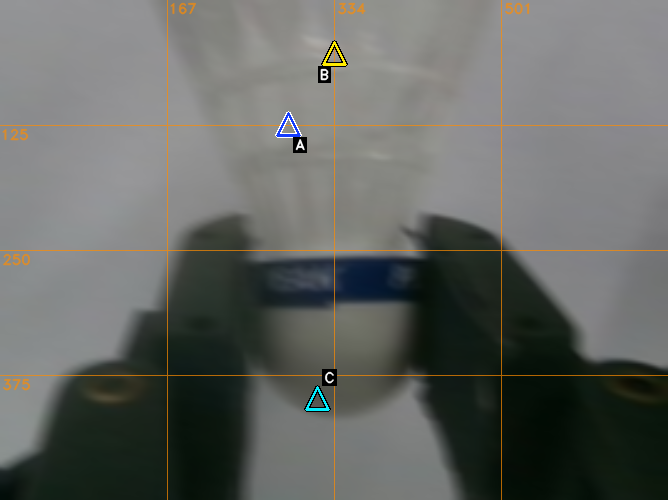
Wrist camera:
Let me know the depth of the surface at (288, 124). 7.8cm
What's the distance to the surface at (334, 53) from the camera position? 7.7cm
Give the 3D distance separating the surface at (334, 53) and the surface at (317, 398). 4.2cm
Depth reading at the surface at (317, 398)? 8.9cm
